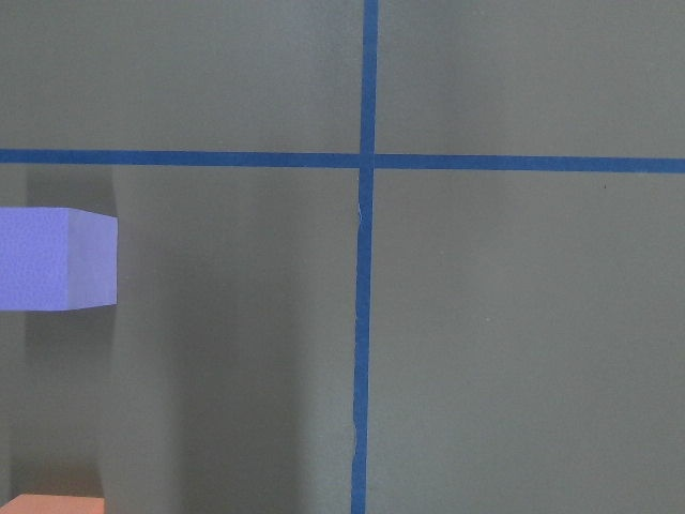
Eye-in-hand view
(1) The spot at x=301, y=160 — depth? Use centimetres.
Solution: 34.6cm
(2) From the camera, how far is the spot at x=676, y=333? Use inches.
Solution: 13.4in
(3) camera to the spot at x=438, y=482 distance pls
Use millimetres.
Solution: 343mm
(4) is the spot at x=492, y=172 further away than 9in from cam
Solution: yes
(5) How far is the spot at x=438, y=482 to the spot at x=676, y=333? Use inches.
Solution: 7.7in
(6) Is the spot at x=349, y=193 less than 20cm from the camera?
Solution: no
